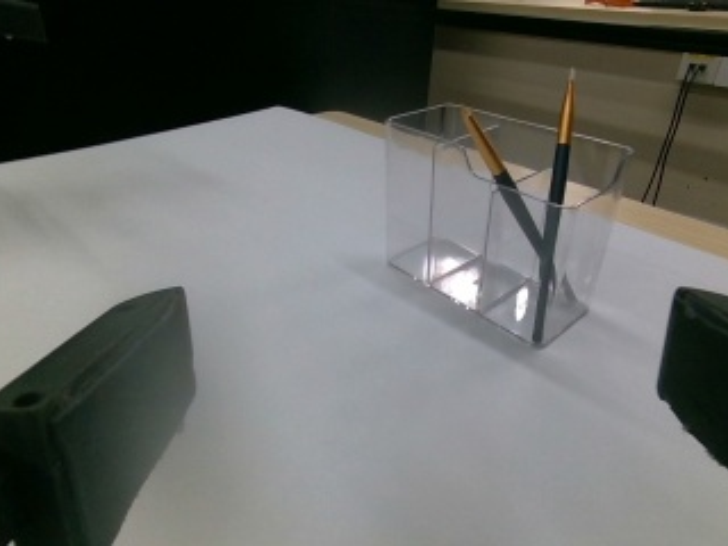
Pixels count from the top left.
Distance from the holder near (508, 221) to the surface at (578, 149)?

It's about 6.3 centimeters.

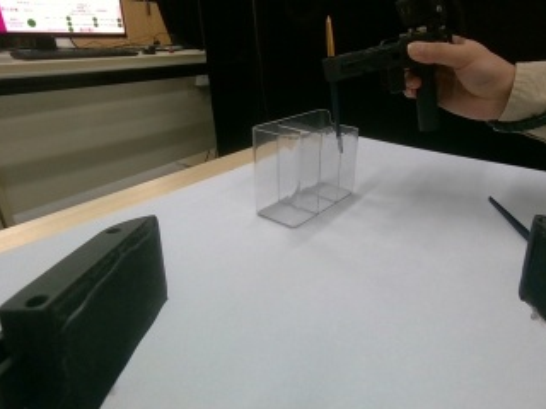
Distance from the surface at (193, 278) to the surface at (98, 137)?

It's about 141.6 centimeters.

